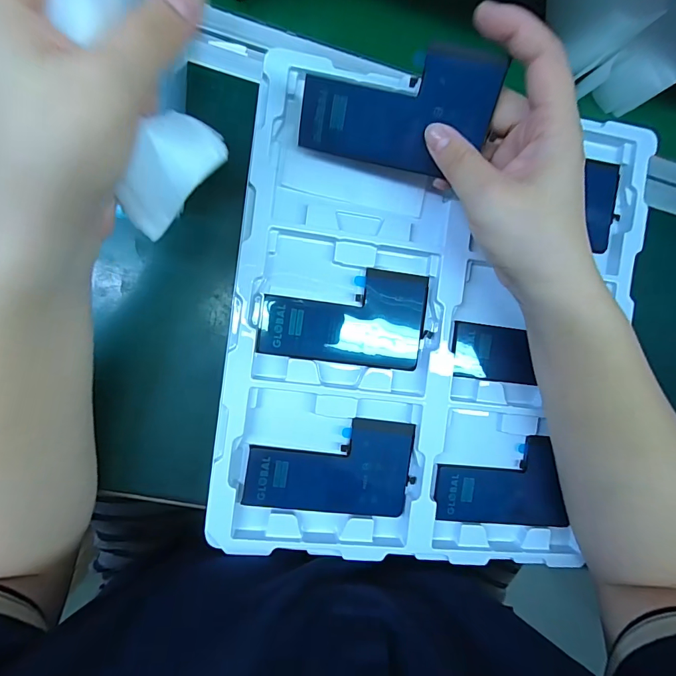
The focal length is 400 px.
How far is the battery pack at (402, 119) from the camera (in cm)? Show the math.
Endpoints: (301, 111), (493, 111)
Actual span ≈ 11.0 cm
Apparent span = 493 − 301 = 192 px
Depth = focal length × actual span ÷ apparent span = 400 × 11.0 ÷ 192 = 22.9 cm
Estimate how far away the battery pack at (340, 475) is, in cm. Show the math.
Endpoints: (247, 457), (409, 471)
Actual span ≈ 10.9 cm
Apparent span = √((409 − 247)² + (471 − 457)²) = 163 px
Depth = focal length × actual span ÷ apparent span = 400 × 10.9 ÷ 163 = 26.7 cm
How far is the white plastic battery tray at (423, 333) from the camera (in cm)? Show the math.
Endpoints: (327, 57), (265, 553)
Actual span ≈ 34.4 cm
Apparent span = √((327 − 265)² + (553 − 57)²) = 500 px
Depth = focal length × actual span ÷ apparent span = 400 × 34.4 ÷ 500 = 27.5 cm
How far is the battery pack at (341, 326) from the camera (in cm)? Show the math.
Endpoints: (264, 303), (424, 322)
Actual span ≈ 10.9 cm
Apparent span = √((424 − 264)² + (322 − 303)²) = 161 px
Depth = focal length × actual span ÷ apparent span = 400 × 10.9 ÷ 161 = 27.1 cm
